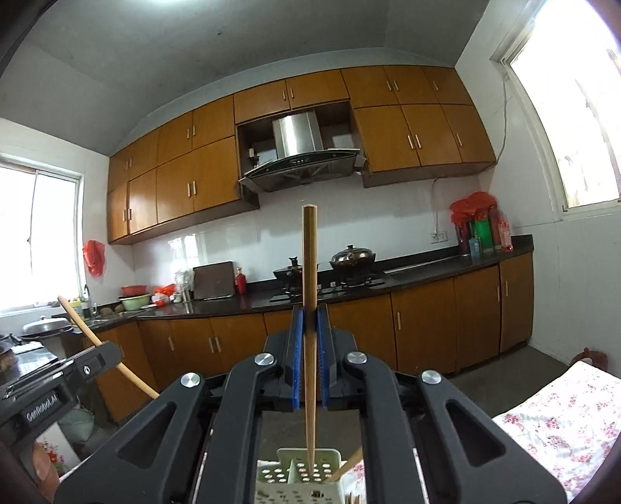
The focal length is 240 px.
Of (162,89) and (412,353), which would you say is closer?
(412,353)

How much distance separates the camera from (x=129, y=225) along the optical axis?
69.07 inches

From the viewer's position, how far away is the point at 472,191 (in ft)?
5.749

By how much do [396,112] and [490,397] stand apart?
202.1 centimetres

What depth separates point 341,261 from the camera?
5.032ft

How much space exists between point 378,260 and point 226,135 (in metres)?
1.558

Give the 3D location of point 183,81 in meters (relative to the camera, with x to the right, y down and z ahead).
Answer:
(-1.179, -1.587, 1.574)

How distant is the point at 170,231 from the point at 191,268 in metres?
0.423

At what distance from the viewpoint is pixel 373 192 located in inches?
73.76

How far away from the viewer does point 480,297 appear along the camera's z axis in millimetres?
1218

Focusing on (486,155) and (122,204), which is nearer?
(486,155)

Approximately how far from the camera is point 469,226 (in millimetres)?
1620

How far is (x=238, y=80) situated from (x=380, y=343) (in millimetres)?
2404

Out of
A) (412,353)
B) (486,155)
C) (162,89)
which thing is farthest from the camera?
(162,89)

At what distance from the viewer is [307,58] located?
5.368 ft

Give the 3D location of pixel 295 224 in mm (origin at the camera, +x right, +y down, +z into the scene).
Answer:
(-115, -225, 1947)

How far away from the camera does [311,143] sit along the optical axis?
1619 millimetres
